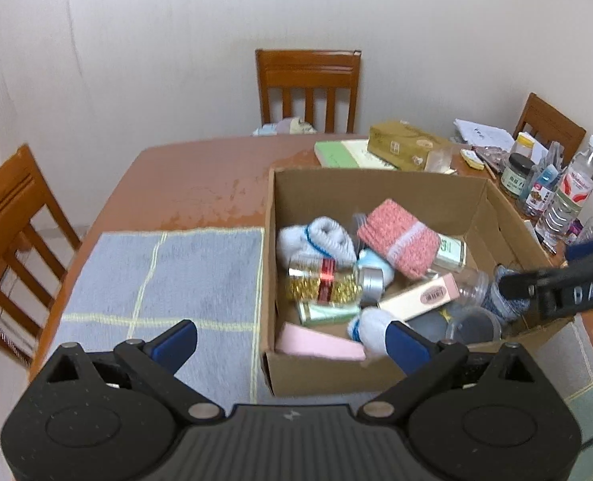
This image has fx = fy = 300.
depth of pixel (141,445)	4.1 cm.
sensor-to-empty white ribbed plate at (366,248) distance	No empty white ribbed plate visible.
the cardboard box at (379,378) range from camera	19.4 cm.
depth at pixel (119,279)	33.7 cm.
